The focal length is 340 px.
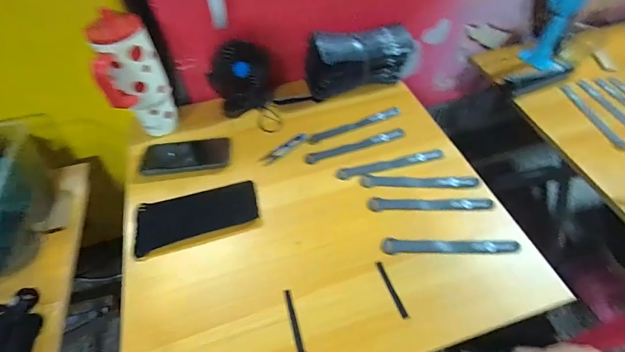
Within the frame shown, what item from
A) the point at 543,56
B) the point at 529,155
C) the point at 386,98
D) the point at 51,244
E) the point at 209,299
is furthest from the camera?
the point at 529,155

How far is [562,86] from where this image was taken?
0.790 meters

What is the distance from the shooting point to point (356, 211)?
0.557 metres

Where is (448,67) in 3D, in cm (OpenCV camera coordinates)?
(37.2, -29.5, 91.8)

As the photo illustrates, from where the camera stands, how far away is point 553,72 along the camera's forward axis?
2.615ft

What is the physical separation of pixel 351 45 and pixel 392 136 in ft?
0.653

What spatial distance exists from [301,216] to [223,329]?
20.3 centimetres

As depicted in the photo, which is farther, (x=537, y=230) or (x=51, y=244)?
(x=537, y=230)

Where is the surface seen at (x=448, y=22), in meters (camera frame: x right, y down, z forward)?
(0.331, -0.374, 0.819)

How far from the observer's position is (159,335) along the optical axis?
17.61 inches

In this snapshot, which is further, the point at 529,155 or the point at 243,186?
the point at 529,155

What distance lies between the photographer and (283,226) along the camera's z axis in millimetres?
550

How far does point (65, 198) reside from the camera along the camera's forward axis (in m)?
0.659

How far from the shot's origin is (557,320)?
0.985m

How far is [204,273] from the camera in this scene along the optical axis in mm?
496

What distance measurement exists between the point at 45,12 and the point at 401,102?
733 mm

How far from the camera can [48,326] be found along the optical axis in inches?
19.49

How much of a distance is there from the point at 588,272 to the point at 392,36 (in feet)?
3.047

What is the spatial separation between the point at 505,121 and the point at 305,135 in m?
0.958

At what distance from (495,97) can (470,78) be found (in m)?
0.422

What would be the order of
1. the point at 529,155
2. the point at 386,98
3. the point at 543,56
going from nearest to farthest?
the point at 386,98 < the point at 543,56 < the point at 529,155

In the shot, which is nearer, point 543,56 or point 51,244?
point 51,244

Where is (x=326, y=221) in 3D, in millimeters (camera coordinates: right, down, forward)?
(23, 74, 556)
